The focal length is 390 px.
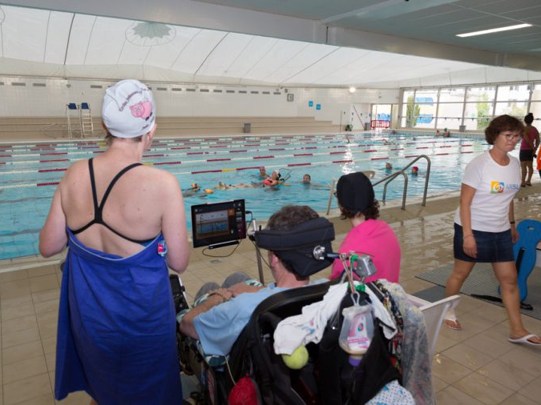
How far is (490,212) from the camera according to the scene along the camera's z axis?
2.74 meters

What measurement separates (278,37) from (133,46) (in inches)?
411

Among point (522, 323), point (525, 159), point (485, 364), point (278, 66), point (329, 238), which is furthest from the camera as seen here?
point (278, 66)

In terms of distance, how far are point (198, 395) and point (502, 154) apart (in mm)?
2436

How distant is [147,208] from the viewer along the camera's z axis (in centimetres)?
126

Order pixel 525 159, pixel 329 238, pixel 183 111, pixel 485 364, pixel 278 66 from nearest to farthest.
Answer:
1. pixel 329 238
2. pixel 485 364
3. pixel 525 159
4. pixel 278 66
5. pixel 183 111

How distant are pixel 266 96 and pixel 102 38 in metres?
12.2

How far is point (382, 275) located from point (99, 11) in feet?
15.8

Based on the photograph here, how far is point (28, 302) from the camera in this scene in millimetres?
3286

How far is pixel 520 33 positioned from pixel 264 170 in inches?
253

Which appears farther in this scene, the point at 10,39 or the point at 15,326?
the point at 10,39

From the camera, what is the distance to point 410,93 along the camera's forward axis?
28.4 meters

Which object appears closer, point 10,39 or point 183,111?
point 10,39

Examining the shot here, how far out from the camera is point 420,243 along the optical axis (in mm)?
5061

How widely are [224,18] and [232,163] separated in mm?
7508

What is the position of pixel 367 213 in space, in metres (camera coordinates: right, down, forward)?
(0.51, 0.06, 2.07)

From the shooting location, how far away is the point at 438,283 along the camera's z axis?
3.86 metres

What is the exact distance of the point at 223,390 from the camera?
158 cm

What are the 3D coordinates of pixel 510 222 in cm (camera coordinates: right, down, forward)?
(178, 15, 295)

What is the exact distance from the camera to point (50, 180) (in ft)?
33.0

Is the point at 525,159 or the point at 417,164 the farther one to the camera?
the point at 417,164

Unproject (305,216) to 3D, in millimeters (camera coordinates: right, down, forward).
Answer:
(135, 54, 1510)

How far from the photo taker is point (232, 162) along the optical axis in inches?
527
